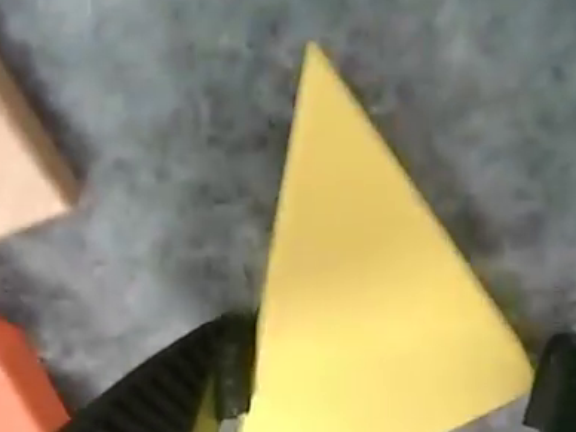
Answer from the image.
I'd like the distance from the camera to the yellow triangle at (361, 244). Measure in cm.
10.3 cm
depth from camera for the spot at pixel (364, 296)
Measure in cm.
10.7 cm
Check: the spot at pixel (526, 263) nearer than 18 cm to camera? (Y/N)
Y
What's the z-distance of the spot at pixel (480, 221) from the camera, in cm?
10.6 cm
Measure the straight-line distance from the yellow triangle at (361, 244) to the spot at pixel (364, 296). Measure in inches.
0.4 in
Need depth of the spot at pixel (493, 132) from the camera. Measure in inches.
3.9 in
